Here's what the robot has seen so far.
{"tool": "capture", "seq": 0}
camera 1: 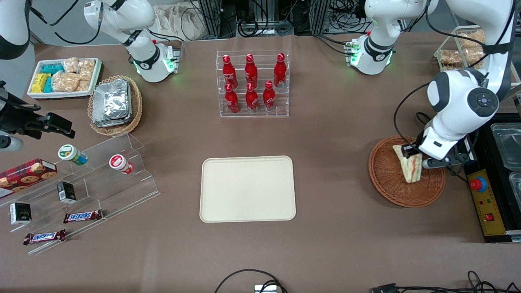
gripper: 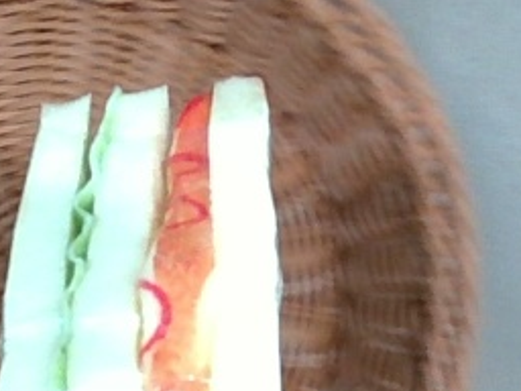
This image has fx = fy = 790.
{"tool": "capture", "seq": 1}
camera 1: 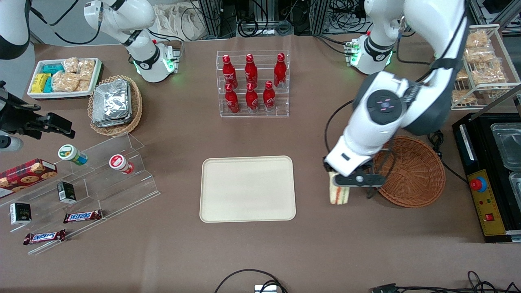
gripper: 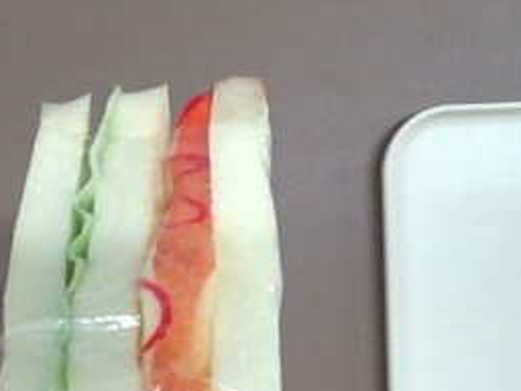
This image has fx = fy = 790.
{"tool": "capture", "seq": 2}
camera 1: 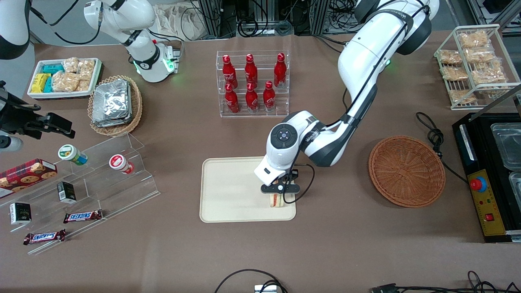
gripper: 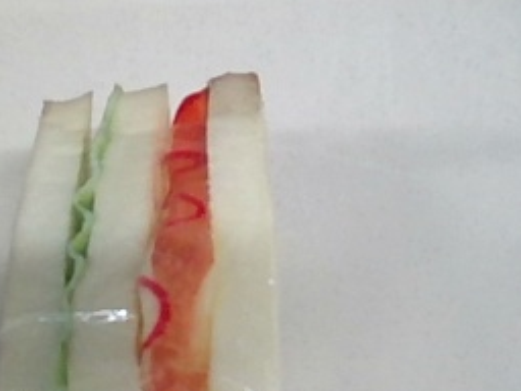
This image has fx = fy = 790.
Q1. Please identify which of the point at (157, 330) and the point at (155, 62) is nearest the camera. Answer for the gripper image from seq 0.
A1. That would be the point at (157, 330).

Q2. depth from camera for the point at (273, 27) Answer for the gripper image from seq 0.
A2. Depth: 27.1 cm.

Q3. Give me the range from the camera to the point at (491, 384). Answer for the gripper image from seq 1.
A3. 42.6 cm.

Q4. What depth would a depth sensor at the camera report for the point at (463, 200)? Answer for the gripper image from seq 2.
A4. About 24.6 cm.

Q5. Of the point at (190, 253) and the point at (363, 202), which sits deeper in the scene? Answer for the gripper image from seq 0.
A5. My answer is the point at (363, 202).

